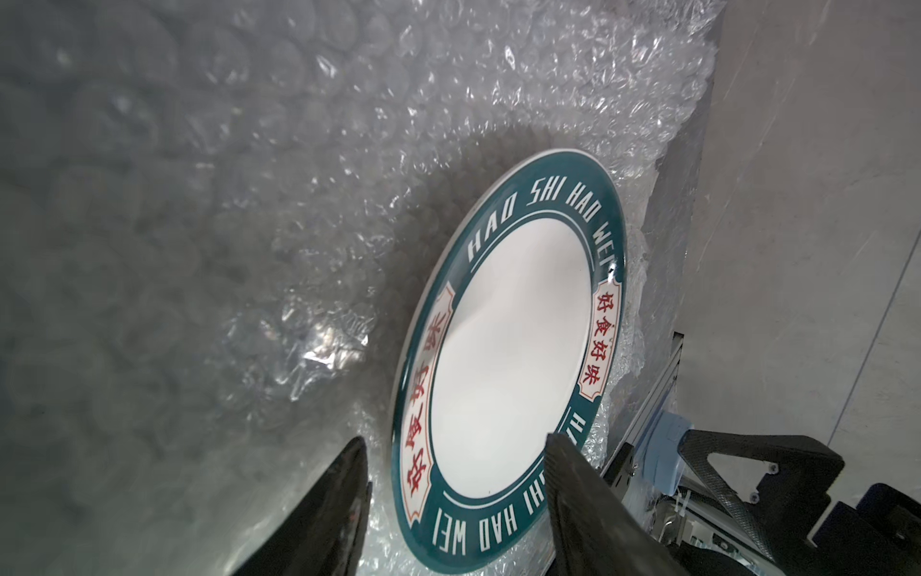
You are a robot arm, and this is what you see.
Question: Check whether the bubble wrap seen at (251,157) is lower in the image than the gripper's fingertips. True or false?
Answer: false

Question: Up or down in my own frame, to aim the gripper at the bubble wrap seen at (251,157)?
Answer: up

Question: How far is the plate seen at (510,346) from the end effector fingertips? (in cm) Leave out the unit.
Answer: 6.6

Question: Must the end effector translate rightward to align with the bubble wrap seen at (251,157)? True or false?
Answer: false

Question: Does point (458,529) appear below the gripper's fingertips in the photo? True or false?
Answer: true

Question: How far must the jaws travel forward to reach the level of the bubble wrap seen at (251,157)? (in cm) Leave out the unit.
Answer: 1.1

